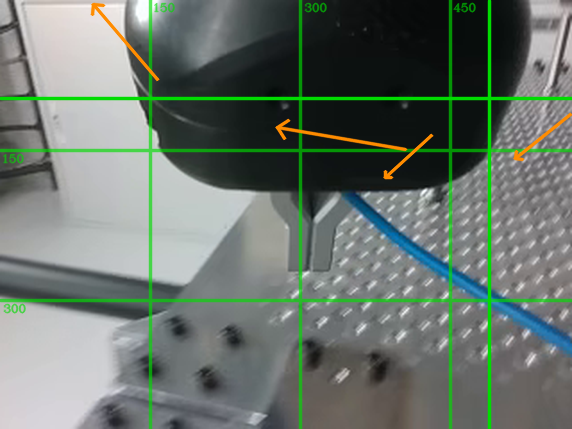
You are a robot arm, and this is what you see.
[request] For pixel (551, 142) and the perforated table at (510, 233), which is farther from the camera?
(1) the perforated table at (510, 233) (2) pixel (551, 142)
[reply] (2) pixel (551, 142)
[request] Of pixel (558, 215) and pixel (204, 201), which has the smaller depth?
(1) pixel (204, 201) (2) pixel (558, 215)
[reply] (2) pixel (558, 215)
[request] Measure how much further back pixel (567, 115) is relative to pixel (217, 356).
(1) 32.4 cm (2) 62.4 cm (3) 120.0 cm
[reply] (1) 32.4 cm
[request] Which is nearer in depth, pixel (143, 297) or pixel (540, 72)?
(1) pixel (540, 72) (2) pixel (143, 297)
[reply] (2) pixel (143, 297)
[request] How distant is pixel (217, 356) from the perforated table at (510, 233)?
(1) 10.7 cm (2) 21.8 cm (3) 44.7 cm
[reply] (2) 21.8 cm
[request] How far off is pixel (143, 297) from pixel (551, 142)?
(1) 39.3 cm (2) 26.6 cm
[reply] (1) 39.3 cm
